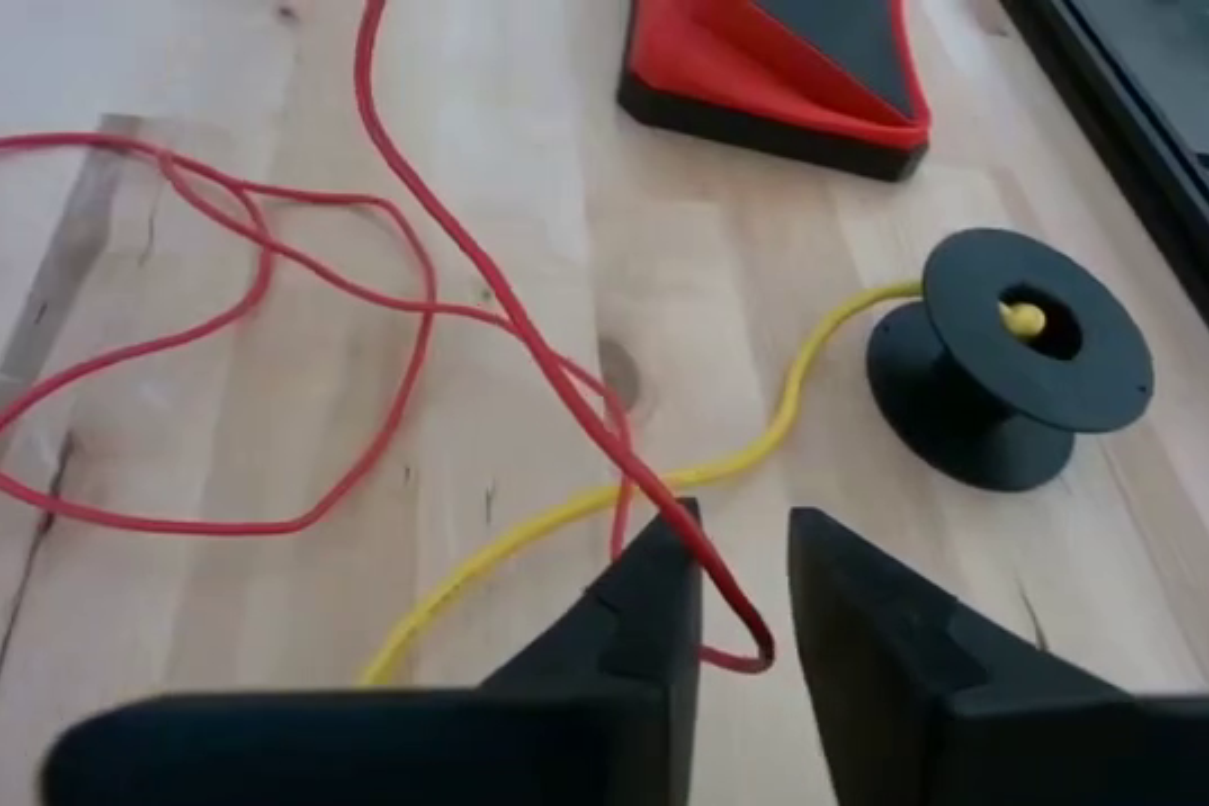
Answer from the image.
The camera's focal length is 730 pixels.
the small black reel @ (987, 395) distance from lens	17.6 centimeters
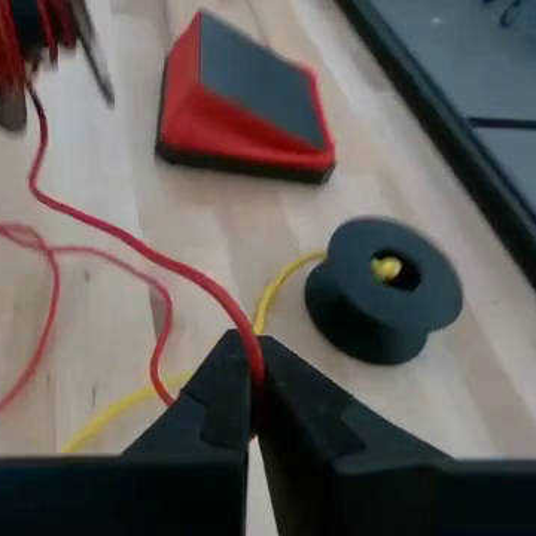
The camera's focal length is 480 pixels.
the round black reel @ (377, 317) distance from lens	20.8 centimeters
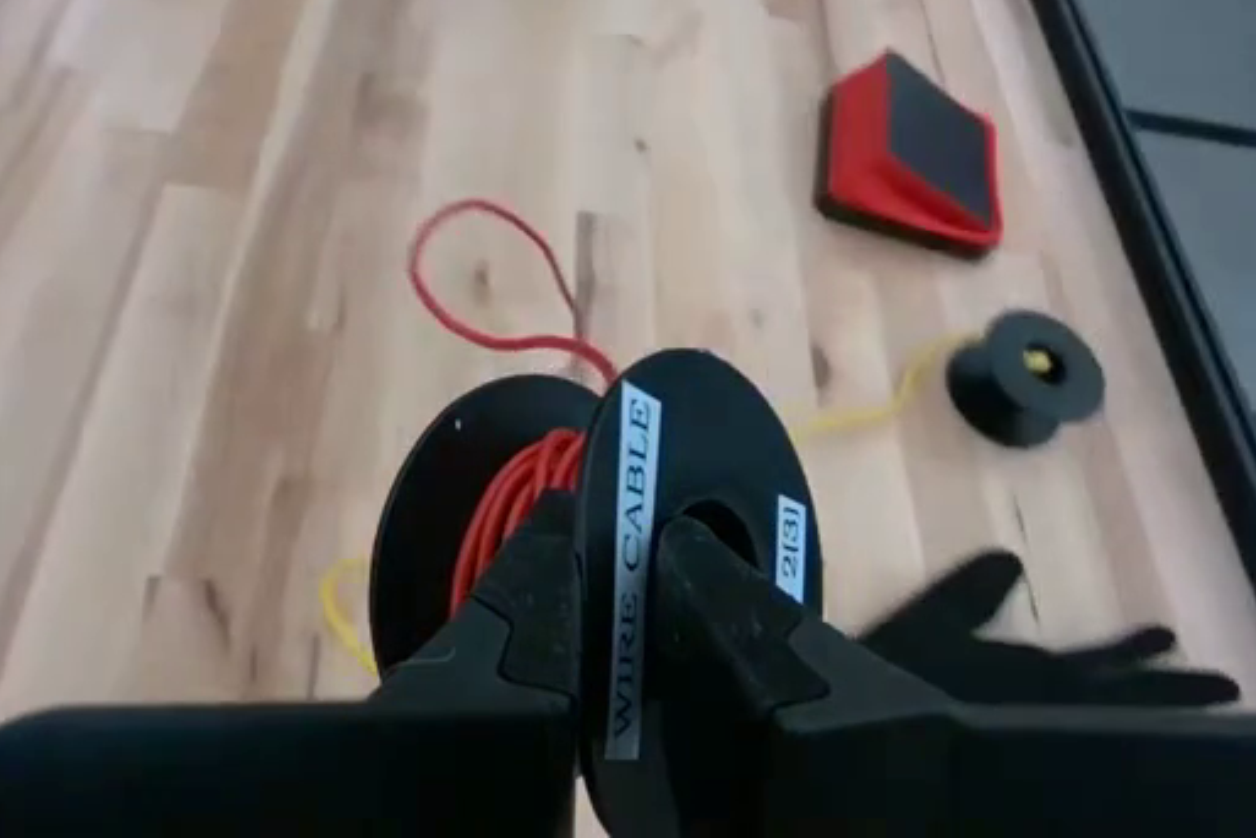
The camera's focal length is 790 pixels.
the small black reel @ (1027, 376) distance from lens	40.5 centimeters
